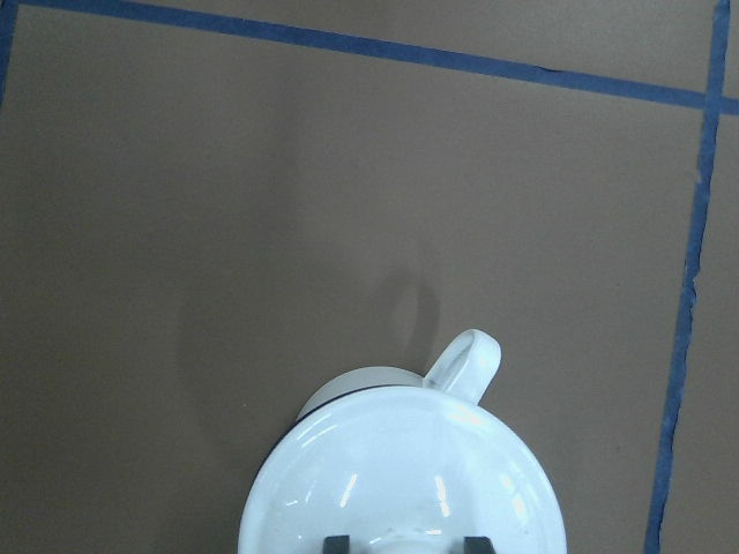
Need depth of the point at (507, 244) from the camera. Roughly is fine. 30 centimetres.
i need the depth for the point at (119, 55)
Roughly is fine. 29 centimetres.
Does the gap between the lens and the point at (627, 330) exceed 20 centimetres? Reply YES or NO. YES.
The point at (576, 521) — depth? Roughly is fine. 30 centimetres.
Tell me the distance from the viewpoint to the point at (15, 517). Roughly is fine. 29 centimetres.
